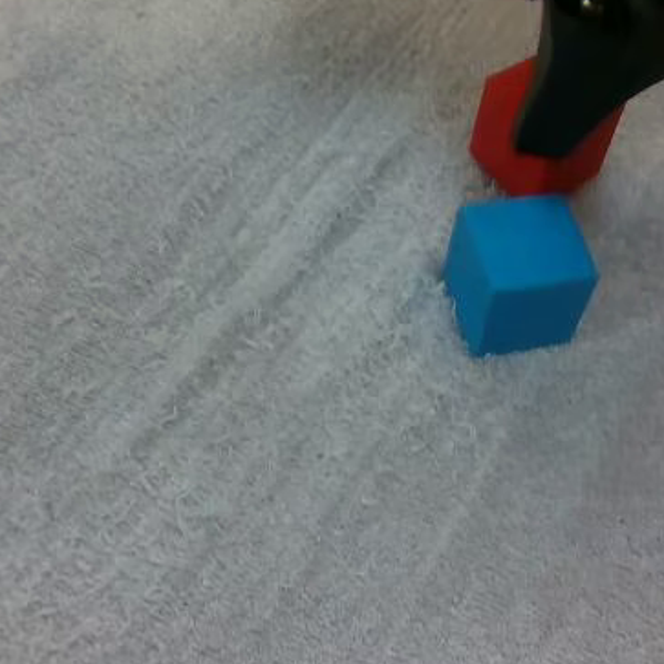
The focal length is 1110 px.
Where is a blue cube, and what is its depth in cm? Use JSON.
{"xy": [520, 273], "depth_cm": 37.4}
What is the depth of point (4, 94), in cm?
45.0
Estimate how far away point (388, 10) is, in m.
0.497
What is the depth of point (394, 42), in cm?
48.5
